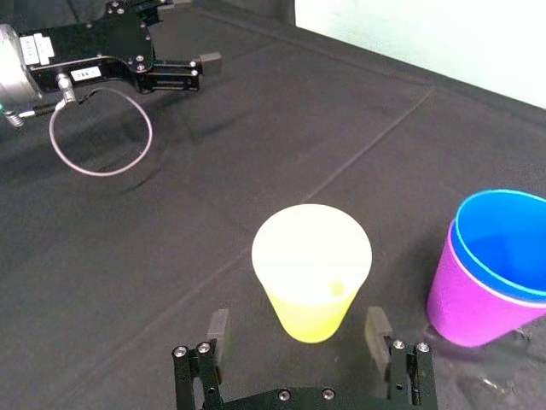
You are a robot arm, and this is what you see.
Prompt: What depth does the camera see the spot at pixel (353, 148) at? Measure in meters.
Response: It's 0.360 meters away.

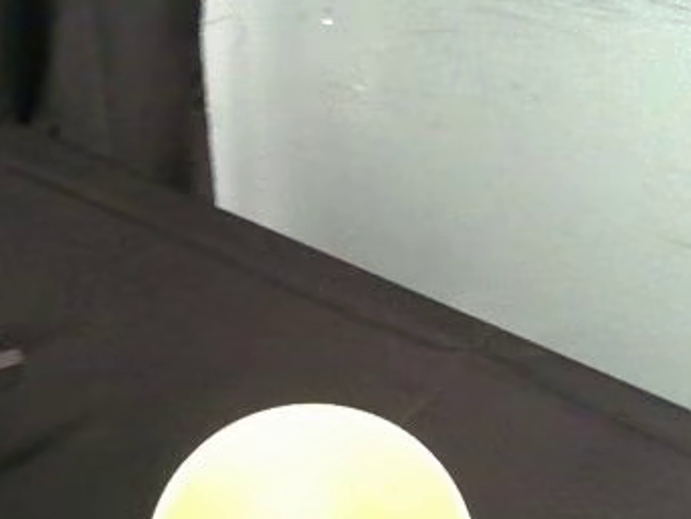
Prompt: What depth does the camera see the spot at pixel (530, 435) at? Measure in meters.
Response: It's 0.458 meters away.

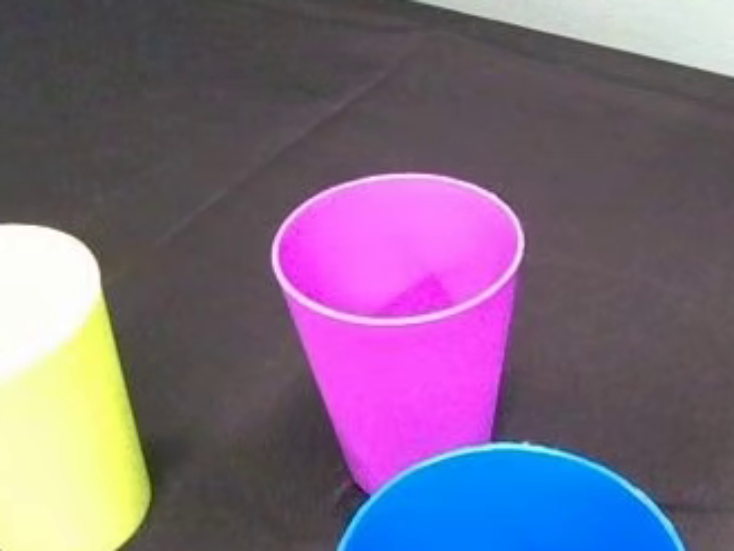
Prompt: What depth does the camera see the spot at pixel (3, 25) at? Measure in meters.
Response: It's 0.569 meters away.

